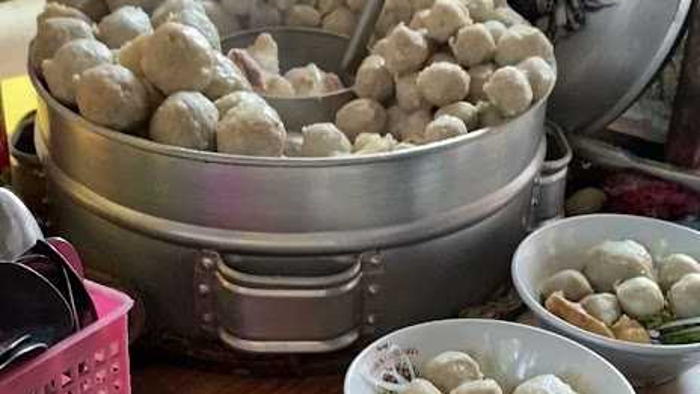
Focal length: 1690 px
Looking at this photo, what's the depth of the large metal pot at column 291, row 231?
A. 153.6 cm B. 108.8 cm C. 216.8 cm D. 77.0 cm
B
